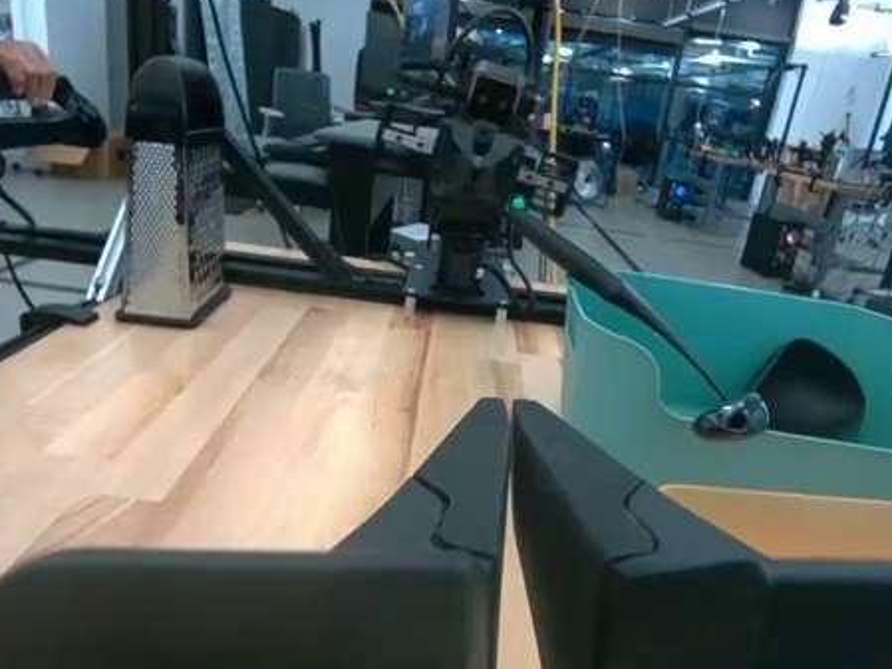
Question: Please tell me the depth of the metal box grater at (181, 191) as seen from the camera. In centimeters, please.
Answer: ~58.7 cm

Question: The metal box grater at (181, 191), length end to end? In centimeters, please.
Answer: ~24.8 cm

